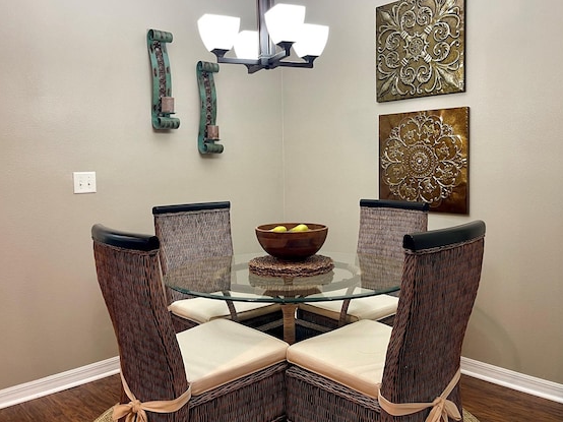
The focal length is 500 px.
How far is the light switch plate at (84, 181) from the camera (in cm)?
282.2
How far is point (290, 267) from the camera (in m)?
2.133
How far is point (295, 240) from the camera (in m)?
2.133
